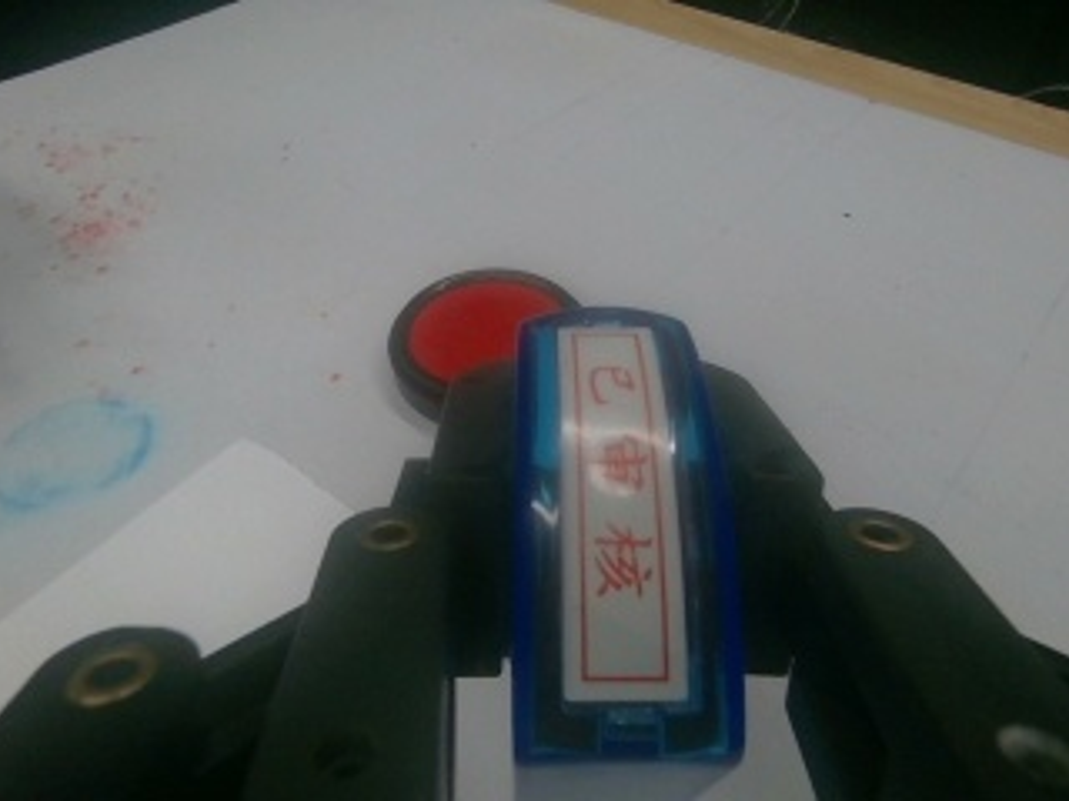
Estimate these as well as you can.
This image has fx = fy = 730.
How wide do my fingers need to spread to hold the glossy blue plastic stamp at (626, 549)? I need it in centimetres. Leave out the unit.
2.3

Length of the glossy blue plastic stamp at (626, 549) (longest side)? I need it in centimetres. Leave out the unit.
5.2

i need the depth for the paper at (208, 565)
I need it in centimetres. Leave out the unit.
20.3

